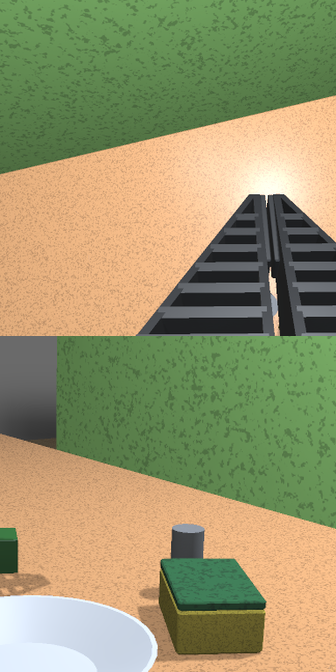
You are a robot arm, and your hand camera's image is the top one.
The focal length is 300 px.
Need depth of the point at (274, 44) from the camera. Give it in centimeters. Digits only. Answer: 61.1
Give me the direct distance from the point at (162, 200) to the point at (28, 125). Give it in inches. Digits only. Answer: 19.8
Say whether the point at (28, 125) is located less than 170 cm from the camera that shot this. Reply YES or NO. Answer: YES
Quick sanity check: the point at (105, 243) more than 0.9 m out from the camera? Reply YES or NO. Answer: NO
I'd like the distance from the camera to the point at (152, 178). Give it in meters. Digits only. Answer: 0.453
